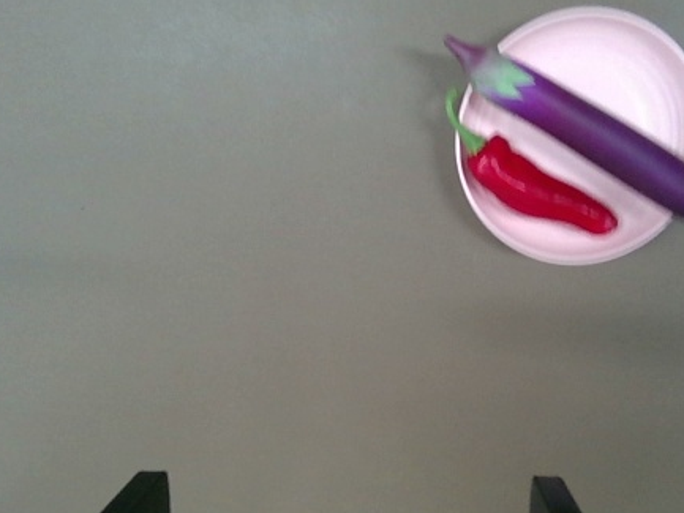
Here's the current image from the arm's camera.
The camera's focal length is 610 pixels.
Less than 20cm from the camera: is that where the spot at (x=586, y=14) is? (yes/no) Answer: no
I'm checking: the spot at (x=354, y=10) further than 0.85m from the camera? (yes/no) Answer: no
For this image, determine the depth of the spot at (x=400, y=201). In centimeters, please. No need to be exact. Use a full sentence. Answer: The range from the camera to the spot at (x=400, y=201) is 54cm.
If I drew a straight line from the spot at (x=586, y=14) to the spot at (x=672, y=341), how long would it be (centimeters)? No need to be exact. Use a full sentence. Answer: The spot at (x=586, y=14) and the spot at (x=672, y=341) sit about 29cm from each other.
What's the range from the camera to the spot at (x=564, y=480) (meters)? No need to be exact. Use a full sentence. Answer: The z-distance from the camera to the spot at (x=564, y=480) is 0.57m.
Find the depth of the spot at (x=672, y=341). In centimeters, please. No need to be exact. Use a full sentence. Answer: The spot at (x=672, y=341) is at a depth of 53cm.
